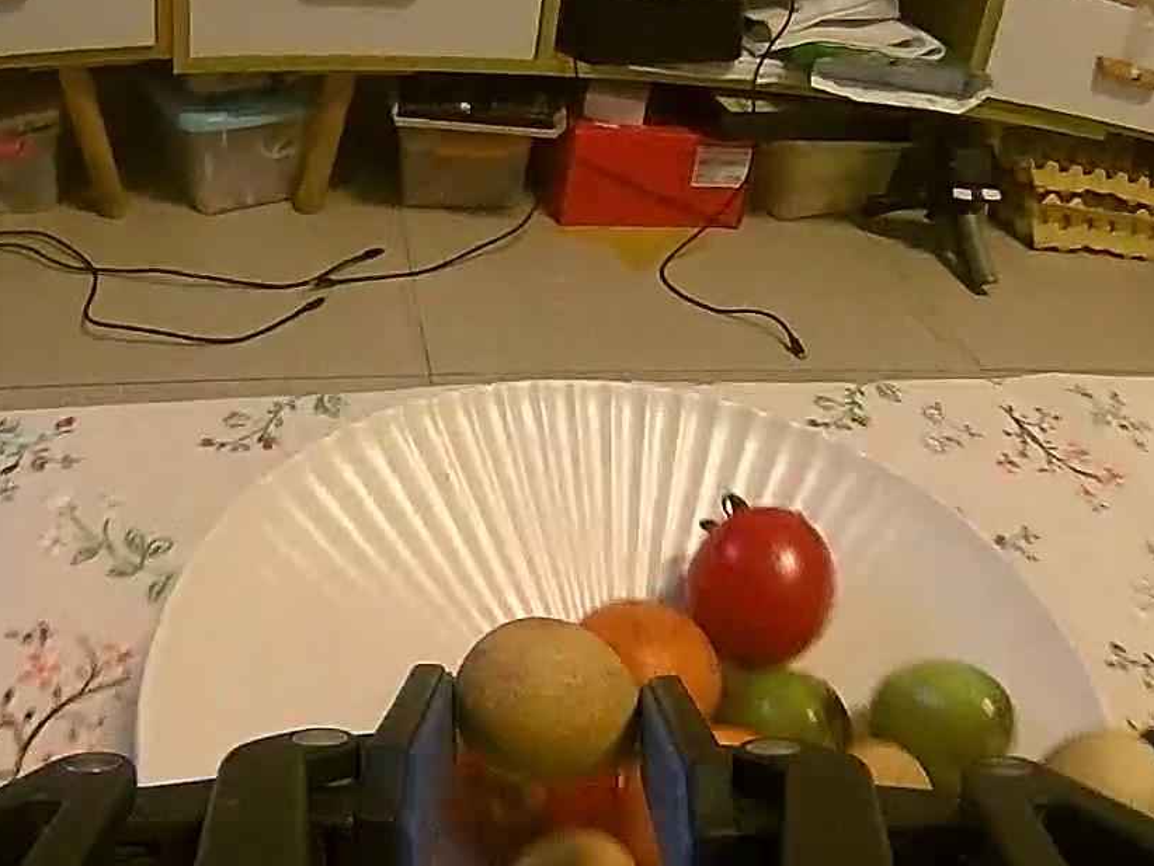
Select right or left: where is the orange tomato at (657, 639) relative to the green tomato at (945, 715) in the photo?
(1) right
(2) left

(2)

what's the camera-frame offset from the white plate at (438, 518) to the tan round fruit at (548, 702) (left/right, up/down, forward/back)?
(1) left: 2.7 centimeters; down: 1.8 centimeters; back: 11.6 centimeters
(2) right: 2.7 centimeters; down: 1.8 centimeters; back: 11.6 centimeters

(2)

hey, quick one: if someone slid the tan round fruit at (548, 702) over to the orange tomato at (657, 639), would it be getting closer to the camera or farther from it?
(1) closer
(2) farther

(2)

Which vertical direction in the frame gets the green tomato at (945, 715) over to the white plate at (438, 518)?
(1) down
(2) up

(2)

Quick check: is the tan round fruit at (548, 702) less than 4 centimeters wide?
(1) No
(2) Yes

(2)

